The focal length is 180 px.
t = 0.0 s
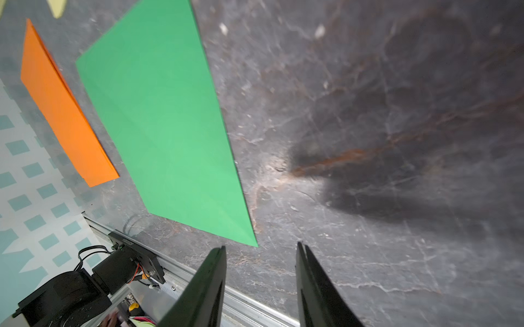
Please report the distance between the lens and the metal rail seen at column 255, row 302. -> 21.0 cm
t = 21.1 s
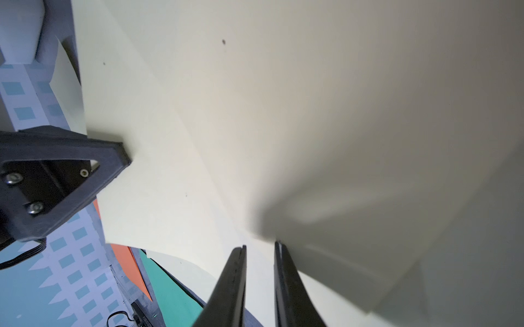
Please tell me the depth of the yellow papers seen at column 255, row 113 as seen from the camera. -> 7.7 cm
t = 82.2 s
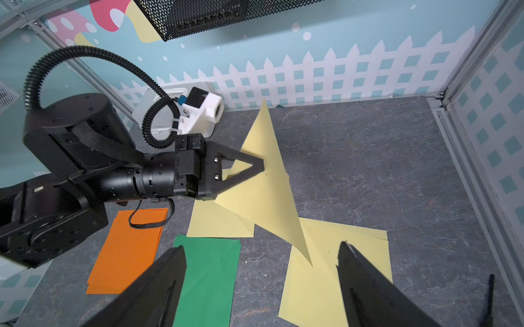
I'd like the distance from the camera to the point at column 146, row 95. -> 68.2 cm
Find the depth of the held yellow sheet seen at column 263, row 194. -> 24.4 cm
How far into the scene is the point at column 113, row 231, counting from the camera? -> 57.0 cm
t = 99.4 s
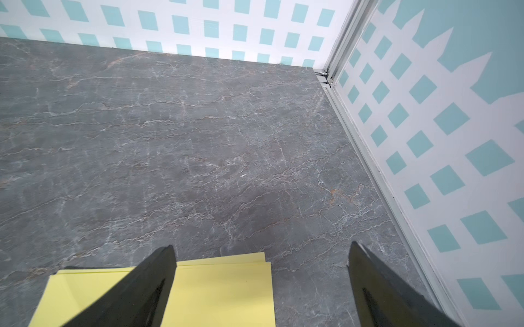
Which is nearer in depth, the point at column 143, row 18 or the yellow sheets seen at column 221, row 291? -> the yellow sheets seen at column 221, row 291
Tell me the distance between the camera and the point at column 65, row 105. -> 26.3 cm
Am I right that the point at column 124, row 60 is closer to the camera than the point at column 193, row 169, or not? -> no
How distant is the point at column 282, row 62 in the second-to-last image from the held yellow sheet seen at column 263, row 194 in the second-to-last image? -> 47.1 cm
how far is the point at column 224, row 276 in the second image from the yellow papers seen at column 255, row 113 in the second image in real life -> 6.5 cm
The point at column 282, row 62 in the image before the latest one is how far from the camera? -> 57.6 cm
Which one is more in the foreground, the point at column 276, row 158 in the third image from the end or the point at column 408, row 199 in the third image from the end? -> the point at column 408, row 199 in the third image from the end
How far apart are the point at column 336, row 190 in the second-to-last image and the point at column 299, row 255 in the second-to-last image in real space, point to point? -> 17.7 cm
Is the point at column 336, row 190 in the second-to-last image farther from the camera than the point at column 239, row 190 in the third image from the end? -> yes
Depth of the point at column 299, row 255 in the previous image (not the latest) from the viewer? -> 41.6 cm
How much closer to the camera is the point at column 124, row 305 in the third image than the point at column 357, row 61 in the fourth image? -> 33.6 cm
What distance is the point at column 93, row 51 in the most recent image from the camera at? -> 34.2 cm
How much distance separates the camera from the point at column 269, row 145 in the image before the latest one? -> 26.4 cm
